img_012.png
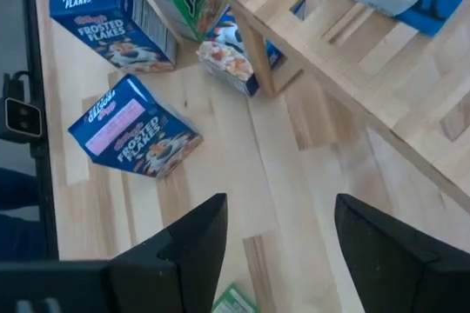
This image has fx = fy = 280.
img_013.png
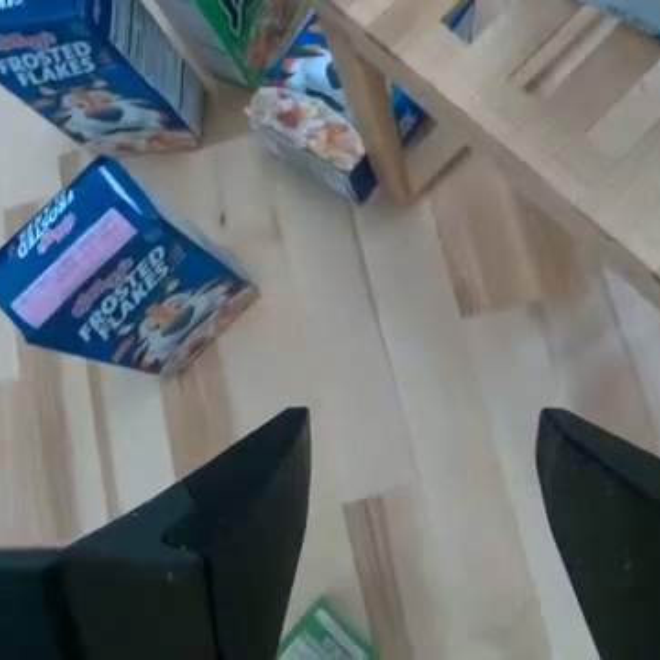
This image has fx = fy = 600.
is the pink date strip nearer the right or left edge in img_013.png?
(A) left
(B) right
(A)
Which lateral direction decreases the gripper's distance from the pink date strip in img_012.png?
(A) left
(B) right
(A)
